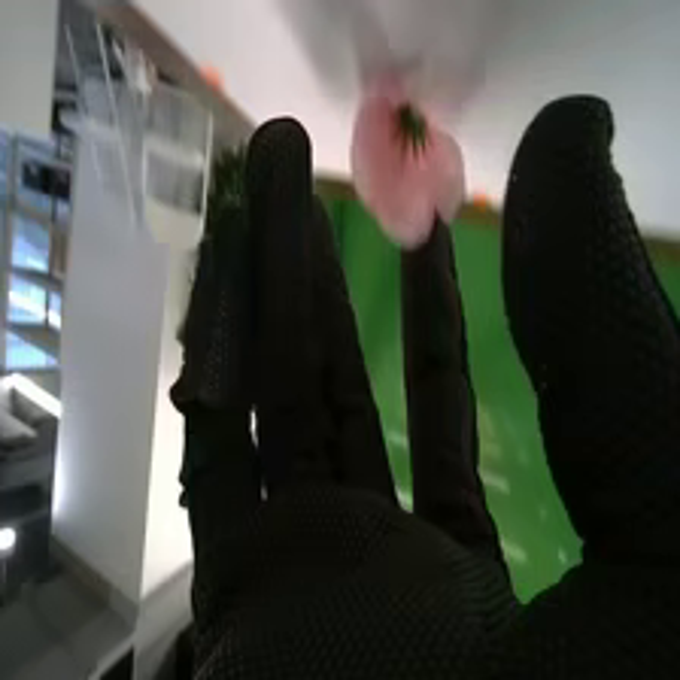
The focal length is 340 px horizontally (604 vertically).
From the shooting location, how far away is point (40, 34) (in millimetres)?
1671

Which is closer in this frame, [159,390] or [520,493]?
[520,493]

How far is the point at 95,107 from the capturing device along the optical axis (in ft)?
8.93

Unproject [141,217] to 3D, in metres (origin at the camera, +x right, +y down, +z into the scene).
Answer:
(-1.662, -0.558, 2.801)

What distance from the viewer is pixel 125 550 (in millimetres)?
2897

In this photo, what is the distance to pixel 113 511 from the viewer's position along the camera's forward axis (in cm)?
293.0

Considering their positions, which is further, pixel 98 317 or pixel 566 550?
pixel 98 317

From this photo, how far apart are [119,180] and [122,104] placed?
1.173 feet

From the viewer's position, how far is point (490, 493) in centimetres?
109.0

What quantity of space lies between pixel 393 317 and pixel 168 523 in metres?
2.72

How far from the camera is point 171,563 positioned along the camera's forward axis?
10.238 feet

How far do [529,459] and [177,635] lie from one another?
3393mm

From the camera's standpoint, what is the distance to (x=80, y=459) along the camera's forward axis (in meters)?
3.03

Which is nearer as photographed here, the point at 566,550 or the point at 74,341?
the point at 566,550

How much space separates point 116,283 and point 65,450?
1037mm

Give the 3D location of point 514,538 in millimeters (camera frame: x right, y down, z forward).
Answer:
(536, 354, 1067)

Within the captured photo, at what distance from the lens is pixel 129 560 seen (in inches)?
113.69

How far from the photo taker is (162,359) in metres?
2.84

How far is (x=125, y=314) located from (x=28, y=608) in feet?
4.95

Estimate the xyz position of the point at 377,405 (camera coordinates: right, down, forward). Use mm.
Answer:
(121, 133, 1205)

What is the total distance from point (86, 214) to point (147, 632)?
2123mm
